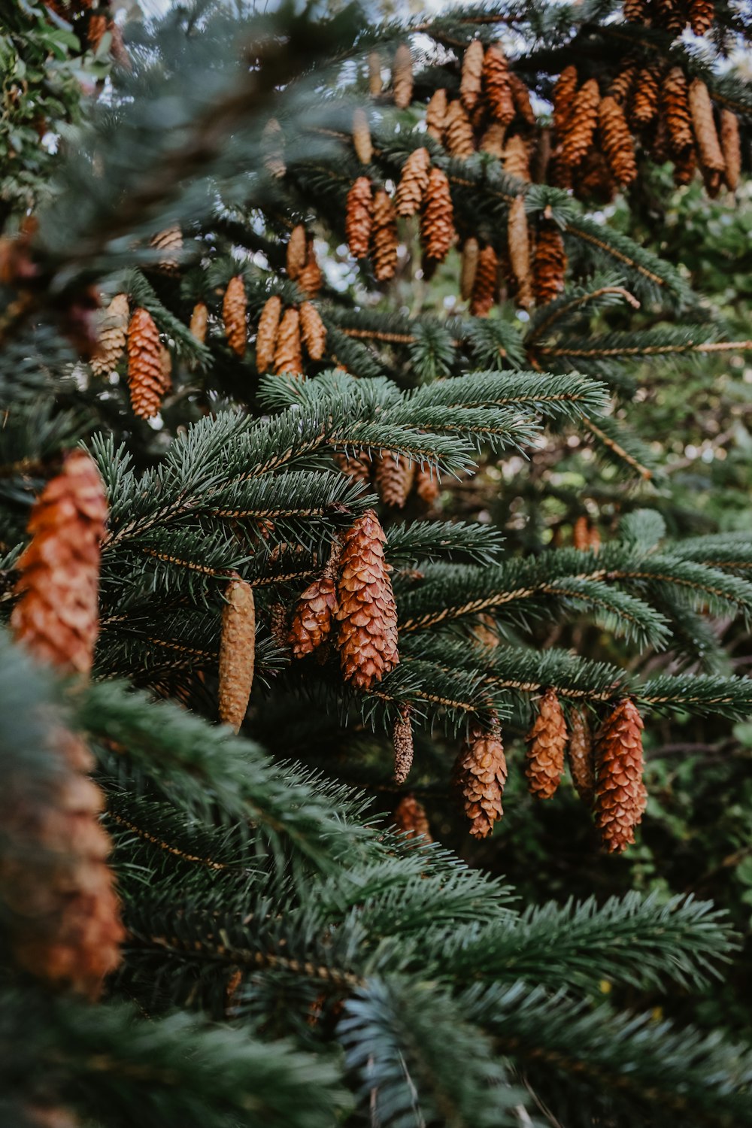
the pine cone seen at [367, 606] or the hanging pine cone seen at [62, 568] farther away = the pine cone
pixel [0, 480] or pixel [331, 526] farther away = pixel [331, 526]
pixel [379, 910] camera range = 29.5 cm
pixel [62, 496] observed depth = 25.6 cm
